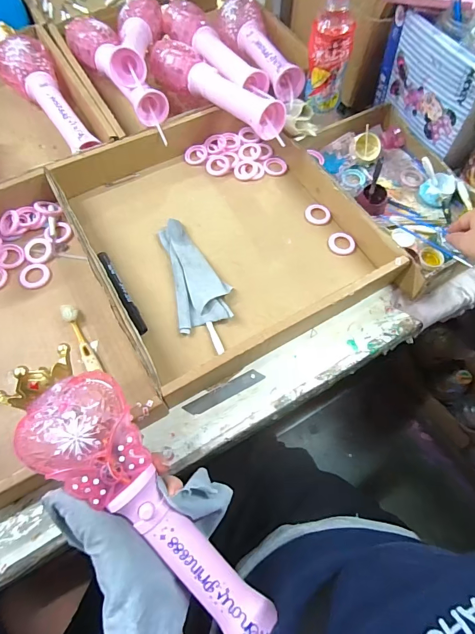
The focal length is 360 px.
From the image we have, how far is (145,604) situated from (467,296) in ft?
1.677

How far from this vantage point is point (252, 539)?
1.465 feet

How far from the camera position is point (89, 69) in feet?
2.017

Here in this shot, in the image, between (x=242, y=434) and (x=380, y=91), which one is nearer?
(x=242, y=434)

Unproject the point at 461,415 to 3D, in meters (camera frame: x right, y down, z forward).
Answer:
(0.560, 0.246, 0.909)

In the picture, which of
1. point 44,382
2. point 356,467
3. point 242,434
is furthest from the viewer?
point 356,467

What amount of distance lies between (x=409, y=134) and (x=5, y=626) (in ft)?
2.978

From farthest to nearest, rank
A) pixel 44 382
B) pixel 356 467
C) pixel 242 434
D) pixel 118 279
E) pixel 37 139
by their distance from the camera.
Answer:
pixel 356 467, pixel 37 139, pixel 118 279, pixel 242 434, pixel 44 382

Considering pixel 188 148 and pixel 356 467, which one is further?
pixel 356 467

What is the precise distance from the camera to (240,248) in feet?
1.678

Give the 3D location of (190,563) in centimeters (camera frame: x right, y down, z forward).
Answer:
(-4.0, 21.0, 30.9)

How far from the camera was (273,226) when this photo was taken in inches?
20.82

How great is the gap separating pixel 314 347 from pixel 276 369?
5.9cm

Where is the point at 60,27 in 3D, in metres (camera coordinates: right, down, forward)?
(-0.312, -0.509, 0.640)

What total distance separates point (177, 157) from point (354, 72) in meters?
0.321

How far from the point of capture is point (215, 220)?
1.754ft

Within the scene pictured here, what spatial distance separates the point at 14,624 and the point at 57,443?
393 millimetres

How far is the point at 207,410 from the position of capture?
423 millimetres

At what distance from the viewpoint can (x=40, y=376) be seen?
0.962ft

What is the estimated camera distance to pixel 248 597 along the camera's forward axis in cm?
32.5

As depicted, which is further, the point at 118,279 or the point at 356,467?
the point at 356,467

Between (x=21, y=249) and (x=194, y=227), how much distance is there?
23.7 cm

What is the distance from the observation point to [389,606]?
0.219 m
